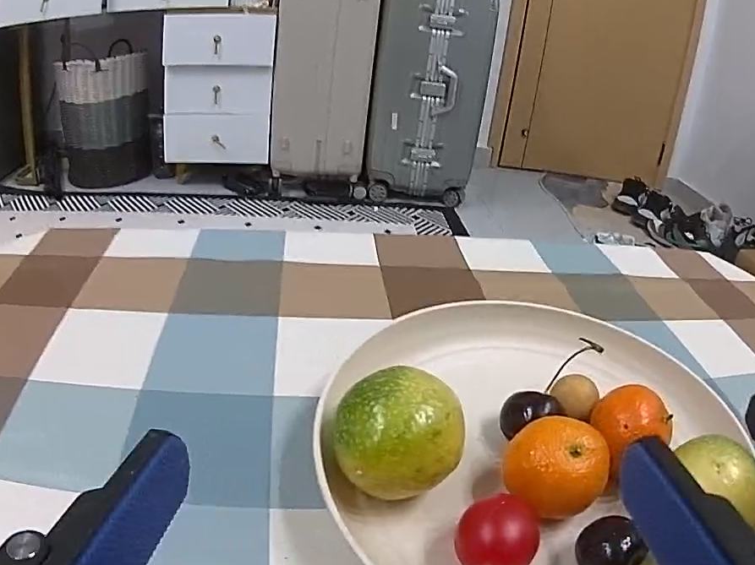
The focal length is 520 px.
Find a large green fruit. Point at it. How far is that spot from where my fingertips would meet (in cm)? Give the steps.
Where the fingertips would meet: pixel (402, 418), depth ≈ 13.1 cm
Large green fruit: pixel (399, 433), depth ≈ 16.4 cm
Ahead = object depth - fingertip depth = 16.4 - 13.1 = 3.3 cm
Right of the fingertips ≈ -0.1 cm
Down from the fingertips ≈ 1.4 cm
Total distance = √(ahead² + right² + down²) = √(3.3² + (-0.1)² + 1.4²) = 3.6 cm
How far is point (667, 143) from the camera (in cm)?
221.9
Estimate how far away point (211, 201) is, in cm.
153.6
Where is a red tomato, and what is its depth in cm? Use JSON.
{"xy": [495, 535], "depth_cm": 15.0}
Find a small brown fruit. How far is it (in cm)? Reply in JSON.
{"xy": [574, 395], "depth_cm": 21.9}
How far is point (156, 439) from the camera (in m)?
0.10
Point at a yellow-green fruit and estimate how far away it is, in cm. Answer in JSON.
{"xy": [726, 481], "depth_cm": 15.0}
